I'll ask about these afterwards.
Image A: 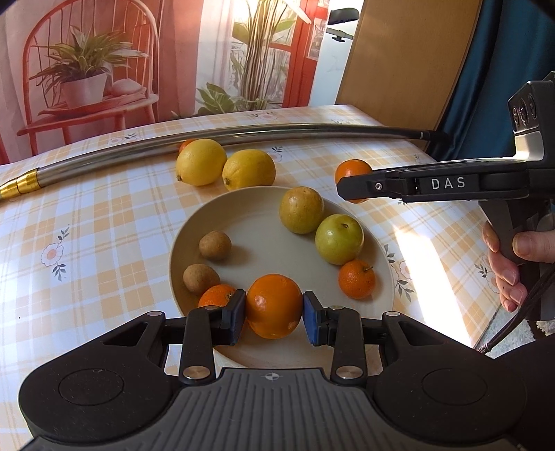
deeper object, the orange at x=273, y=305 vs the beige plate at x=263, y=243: the beige plate
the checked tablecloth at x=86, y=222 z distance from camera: 23.8 centimeters
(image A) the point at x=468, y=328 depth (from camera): 22.2 centimeters
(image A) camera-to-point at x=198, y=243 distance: 22.7 centimeters
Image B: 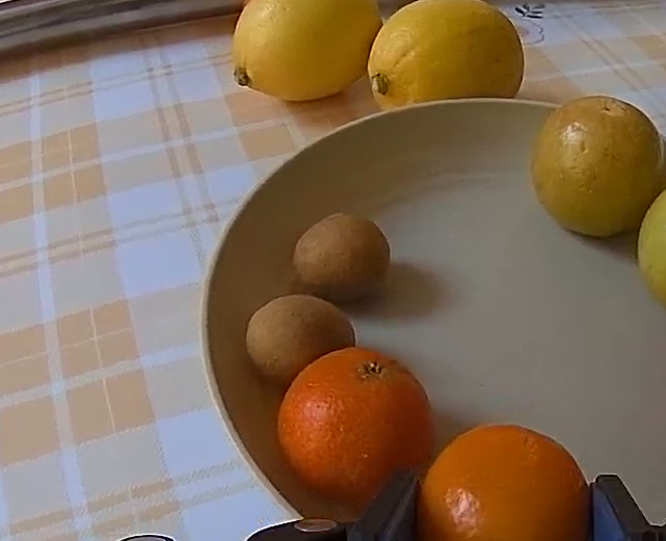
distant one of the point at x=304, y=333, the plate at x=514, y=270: the plate at x=514, y=270
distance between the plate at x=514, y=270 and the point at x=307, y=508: 11.6 centimeters
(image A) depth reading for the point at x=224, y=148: 37.3 centimeters
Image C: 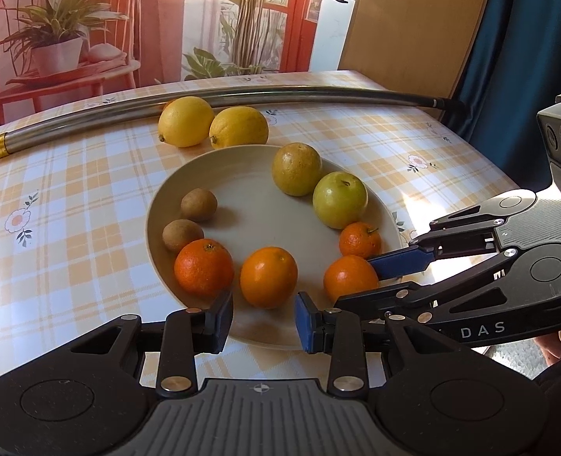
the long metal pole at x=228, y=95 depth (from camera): 36.6 centimeters
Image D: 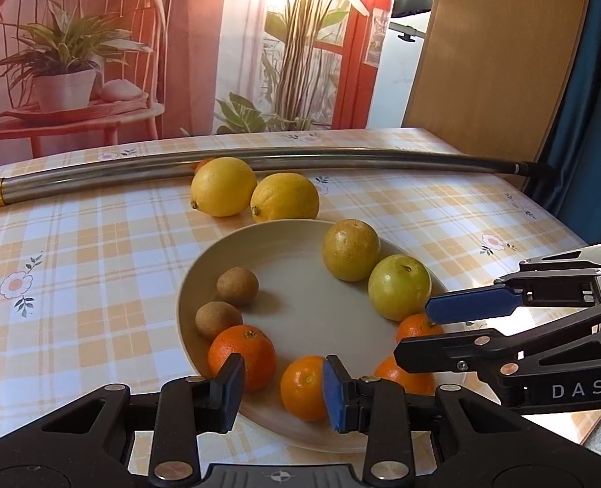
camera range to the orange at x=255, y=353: 18.6 centimeters
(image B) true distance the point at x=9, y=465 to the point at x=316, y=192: 12.8 centimeters
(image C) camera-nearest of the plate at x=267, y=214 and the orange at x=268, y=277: the orange
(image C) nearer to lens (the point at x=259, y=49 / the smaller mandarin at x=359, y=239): the smaller mandarin at x=359, y=239
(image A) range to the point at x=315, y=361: 18.0 centimeters
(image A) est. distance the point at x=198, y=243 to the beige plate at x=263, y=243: 6.4 centimeters
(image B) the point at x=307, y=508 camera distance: 17.0 centimeters
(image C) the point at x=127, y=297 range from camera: 17.8 centimeters
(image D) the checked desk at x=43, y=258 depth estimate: 25.7 centimeters
